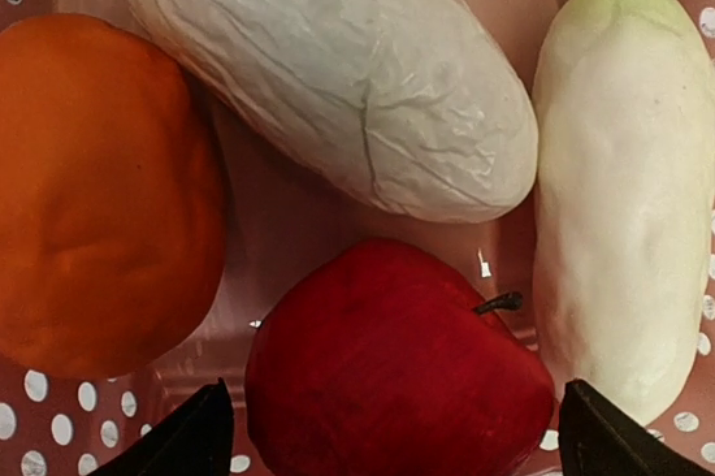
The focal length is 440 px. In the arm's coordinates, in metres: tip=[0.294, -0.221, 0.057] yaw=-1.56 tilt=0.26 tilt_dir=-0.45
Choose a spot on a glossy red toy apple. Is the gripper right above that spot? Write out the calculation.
Glossy red toy apple: pixel (384, 383)
Where the gripper would land: (394, 411)
Error right in the picture ~ -0.003 m
Error up in the picture ~ 0.020 m
Picture right, in the arm's axes = (cos(yaw), sin(yaw)) = (cos(-1.56), sin(-1.56)) = (0.011, -1.000)
Picture up, in the arm's axes = (-sin(yaw), cos(yaw)) = (1.000, 0.011)
Move = error right * picture right + error up * picture up = -0.003 * (0.011, -1.000) + 0.020 * (1.000, 0.011) = (0.020, 0.003) m
Target = tip + move = (0.294, -0.221) + (0.020, 0.003) = (0.314, -0.218) m
Distance to move = sqrt(0.020**2 + 0.003**2) = 0.02022 m
Lined up (within 0.02 m)? 0.02022 >= 0.02, so no
